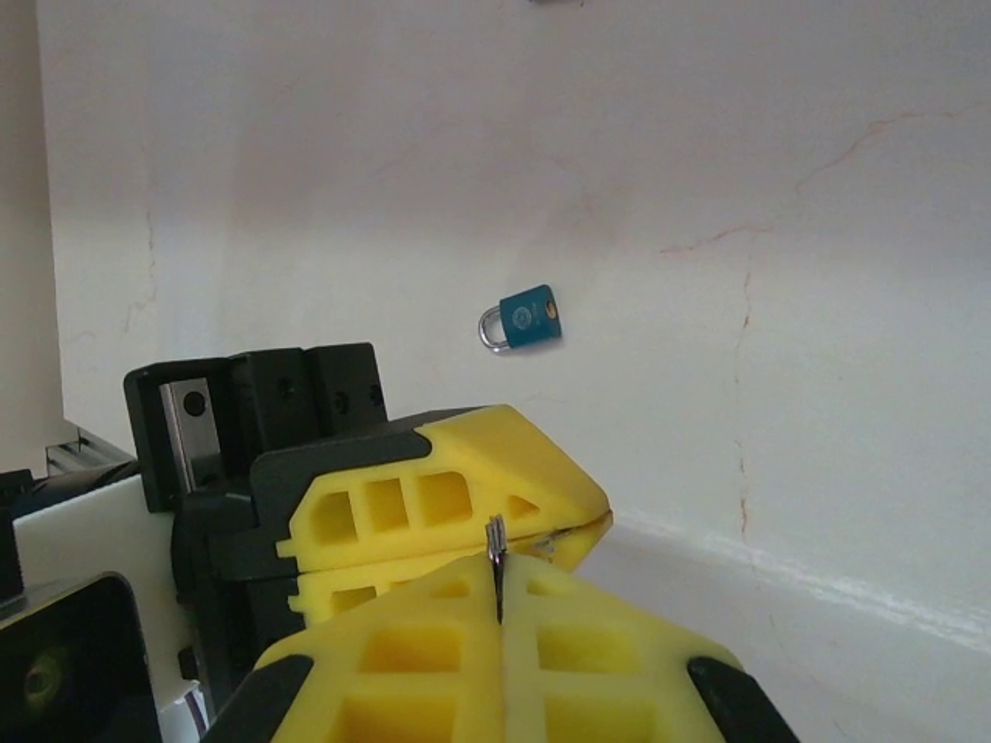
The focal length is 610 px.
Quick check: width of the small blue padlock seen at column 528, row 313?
roughly 2.3 centimeters
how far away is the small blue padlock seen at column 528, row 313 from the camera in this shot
roughly 27.7 centimeters
